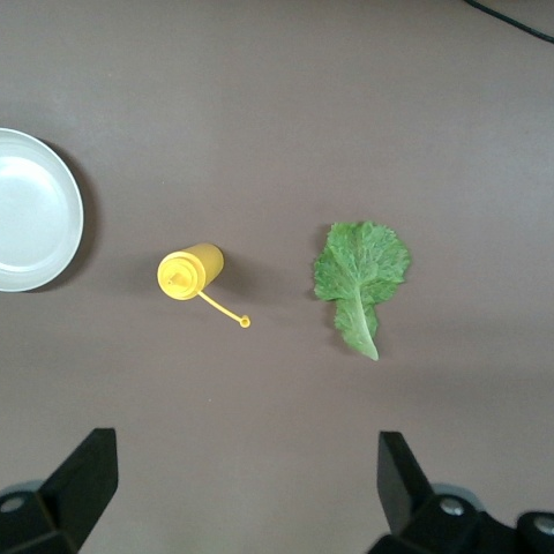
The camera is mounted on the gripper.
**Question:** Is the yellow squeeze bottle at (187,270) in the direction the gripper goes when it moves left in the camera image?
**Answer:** yes

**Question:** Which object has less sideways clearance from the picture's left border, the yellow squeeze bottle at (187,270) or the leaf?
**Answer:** the yellow squeeze bottle

